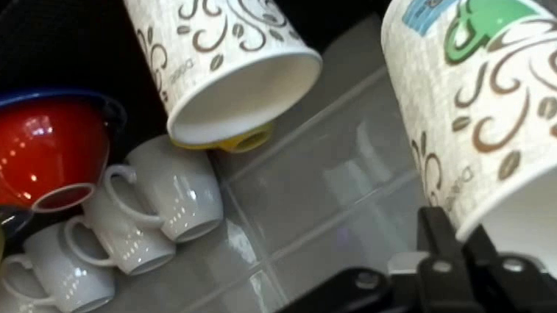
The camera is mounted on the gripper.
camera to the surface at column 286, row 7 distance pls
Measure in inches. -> That's 17.9 in.
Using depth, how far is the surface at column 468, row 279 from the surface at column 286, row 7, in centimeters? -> It comes to 37.1 cm.
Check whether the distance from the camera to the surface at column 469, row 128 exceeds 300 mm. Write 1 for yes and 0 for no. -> 0
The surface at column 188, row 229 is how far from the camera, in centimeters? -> About 59.0 cm.
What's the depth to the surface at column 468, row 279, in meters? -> Somewhere near 0.117 m.
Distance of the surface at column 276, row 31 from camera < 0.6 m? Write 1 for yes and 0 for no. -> 1
